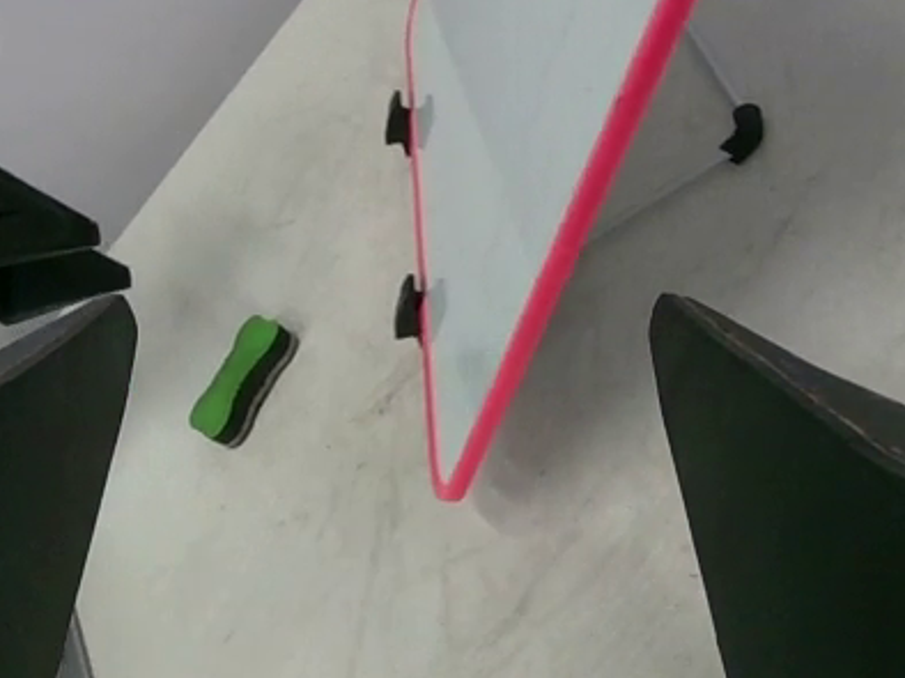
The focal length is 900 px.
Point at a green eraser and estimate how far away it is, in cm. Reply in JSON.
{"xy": [228, 405], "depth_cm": 48.1}
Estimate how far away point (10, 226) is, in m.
0.416
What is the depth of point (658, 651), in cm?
26.9
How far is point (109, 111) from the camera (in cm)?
83.9
